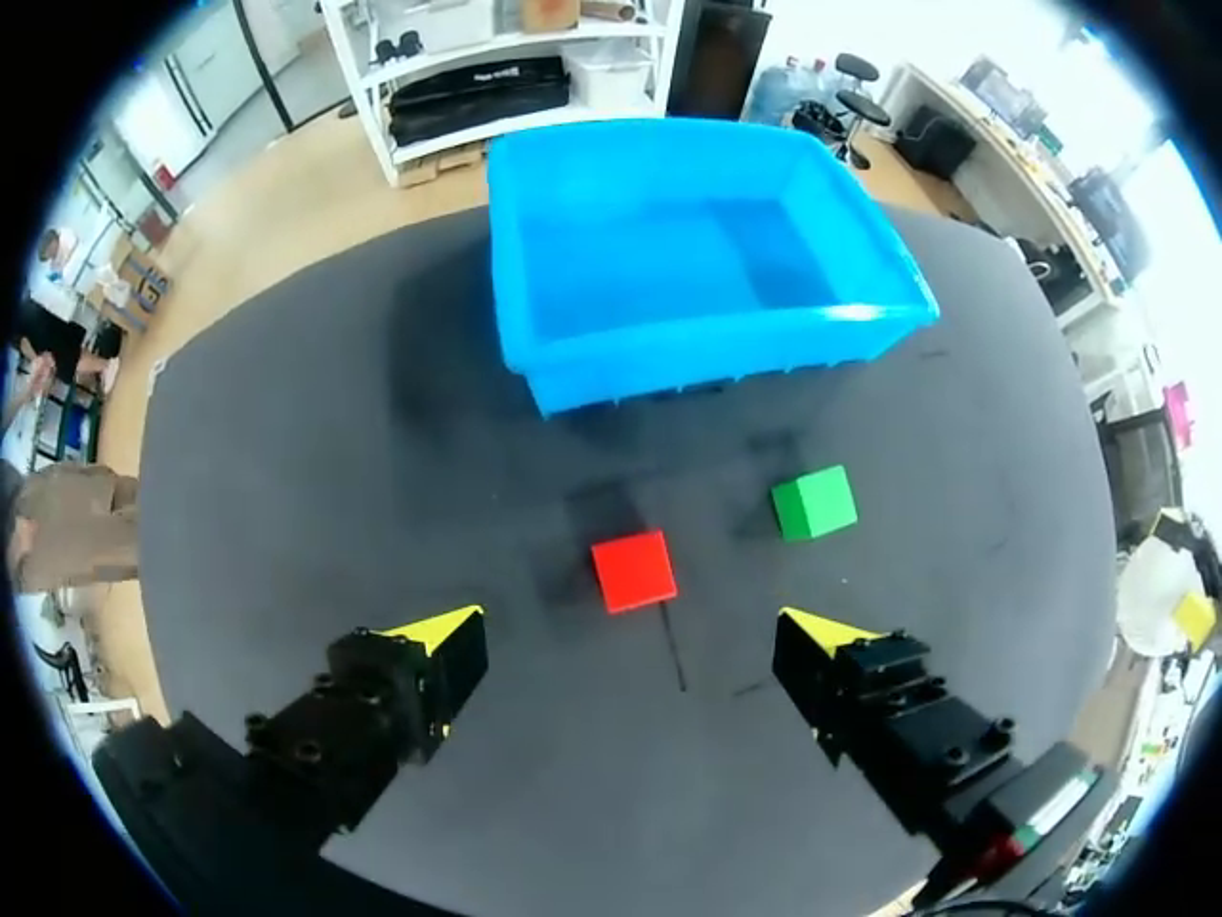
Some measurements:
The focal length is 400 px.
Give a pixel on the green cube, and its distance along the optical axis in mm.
(816,501), 174 mm

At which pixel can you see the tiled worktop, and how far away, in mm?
Not in frame

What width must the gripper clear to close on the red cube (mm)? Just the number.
31

